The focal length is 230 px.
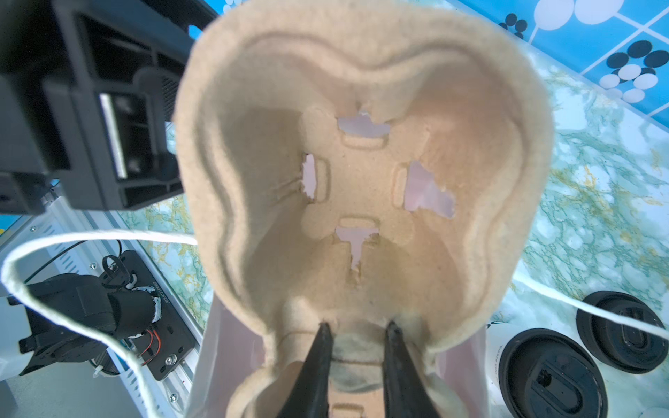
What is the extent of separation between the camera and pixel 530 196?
63mm

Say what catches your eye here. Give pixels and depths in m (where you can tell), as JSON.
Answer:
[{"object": "loose black lid", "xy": [623, 333], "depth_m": 0.287}, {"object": "pulp cup carrier", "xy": [361, 181]}, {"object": "white cord handle", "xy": [91, 234]}]

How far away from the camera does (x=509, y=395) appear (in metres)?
0.218

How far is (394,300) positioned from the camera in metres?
0.097

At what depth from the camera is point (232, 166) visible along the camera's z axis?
7.1 centimetres

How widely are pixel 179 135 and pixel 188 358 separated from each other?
438 mm

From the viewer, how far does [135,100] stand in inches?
2.85

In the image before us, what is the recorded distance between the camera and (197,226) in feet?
0.229

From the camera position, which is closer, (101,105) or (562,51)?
(101,105)

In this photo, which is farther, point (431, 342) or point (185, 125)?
point (431, 342)

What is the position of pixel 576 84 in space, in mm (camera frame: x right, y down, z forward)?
(377, -188, 393)

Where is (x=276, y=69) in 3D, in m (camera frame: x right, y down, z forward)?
(-0.021, -0.034, 0.063)

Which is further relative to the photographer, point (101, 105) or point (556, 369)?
point (556, 369)

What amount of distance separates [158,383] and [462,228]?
0.499 m

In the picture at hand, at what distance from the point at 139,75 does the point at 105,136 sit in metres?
0.021

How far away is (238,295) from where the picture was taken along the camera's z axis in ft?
0.256

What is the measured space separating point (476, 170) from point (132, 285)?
20.56 inches

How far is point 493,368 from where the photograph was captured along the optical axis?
25.0cm
